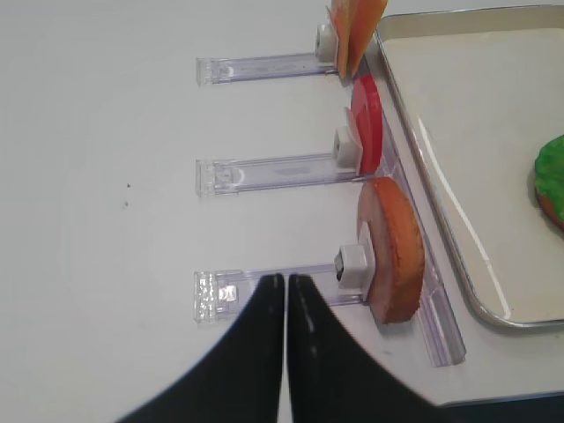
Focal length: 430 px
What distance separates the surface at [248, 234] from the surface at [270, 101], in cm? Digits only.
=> 16.0
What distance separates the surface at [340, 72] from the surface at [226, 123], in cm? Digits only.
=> 13.4
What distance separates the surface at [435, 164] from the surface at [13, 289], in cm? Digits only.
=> 36.6
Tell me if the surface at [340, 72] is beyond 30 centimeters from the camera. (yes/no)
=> Yes
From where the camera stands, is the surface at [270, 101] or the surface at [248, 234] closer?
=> surface at [248, 234]
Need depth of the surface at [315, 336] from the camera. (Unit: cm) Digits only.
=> 8.1
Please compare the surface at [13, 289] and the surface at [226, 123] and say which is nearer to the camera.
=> surface at [13, 289]
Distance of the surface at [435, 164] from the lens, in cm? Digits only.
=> 38.3
